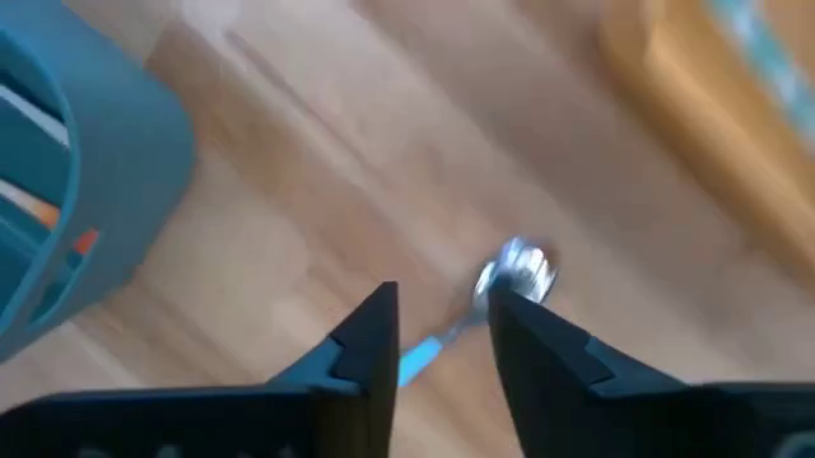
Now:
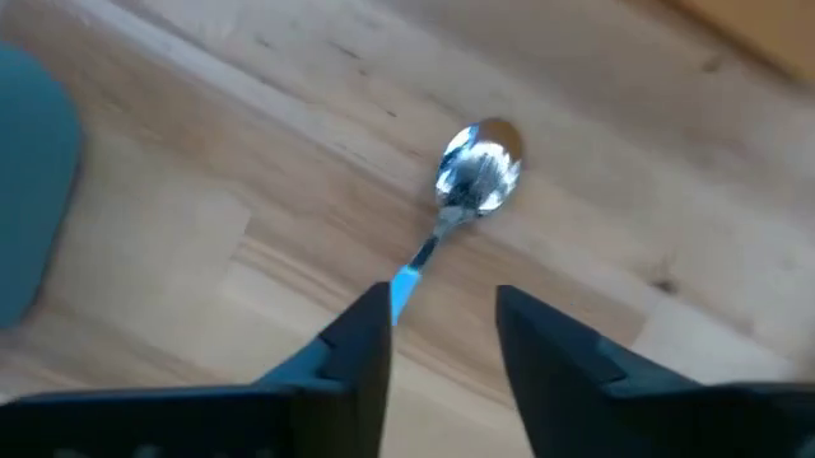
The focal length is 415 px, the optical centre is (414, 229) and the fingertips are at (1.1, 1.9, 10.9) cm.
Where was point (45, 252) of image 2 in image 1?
[146, 244]
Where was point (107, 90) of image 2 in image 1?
[226, 130]
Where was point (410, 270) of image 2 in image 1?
[435, 340]
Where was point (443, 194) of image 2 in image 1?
[480, 292]
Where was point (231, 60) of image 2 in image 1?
[334, 134]
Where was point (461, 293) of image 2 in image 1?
[472, 369]
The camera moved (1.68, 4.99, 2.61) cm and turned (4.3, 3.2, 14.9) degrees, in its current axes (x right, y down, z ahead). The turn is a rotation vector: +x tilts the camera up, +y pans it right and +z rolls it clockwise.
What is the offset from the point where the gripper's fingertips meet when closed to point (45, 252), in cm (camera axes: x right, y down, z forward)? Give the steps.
Same point in image 1: (146, 244)
Lens distortion: small
Without the rotation = (146, 244) rotated by (-4.3, -3.2, -14.9) degrees = (126, 351)
Parallax in y = 351 - 252 = 99 px
Pixels from centre = 351 - 229 = 122 px
Depth = (focal length * move down - pixels from centre * move ahead) / parallax = (415 * 4.99 - 122 * 2.61) / 99 = (2070.85 - 318.42) / 99 = 1752.43 / 99 = 17.7 cm
Right of the camera: about -16.0 cm
Down from the camera: about 1.0 cm
Offset = (right, down, depth) - fingertips = (-16.0, 1.0, 17.7) - (1.1, 1.9, 10.9) = (-17.1, -0.9, 6.8) cm
Between the fingers? no
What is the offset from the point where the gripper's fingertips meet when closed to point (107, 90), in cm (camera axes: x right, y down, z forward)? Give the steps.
Same point in image 1: (226, 130)
Lens distortion: small
Without the rotation = (226, 130) rotated by (-4.3, -3.2, -14.9) degrees = (184, 215)
Parallax in y = 215 - 90 = 125 px
Pixels from centre = 215 - 229 = -14 px
Depth = (focal length * move down - pixels from centre * move ahead) / parallax = (415 * 4.99 - (-14) * 2.61) / 125 = (2070.85 - (-36.54)) / 125 = 2107.39 / 125 = 16.9 cm
Right of the camera: about -12.7 cm
Down from the camera: about -5.7 cm
Offset = (right, down, depth) - fingertips = (-12.7, -5.7, 16.9) - (1.1, 1.9, 10.9) = (-13.8, -7.6, 6.0) cm
Between the fingers? no
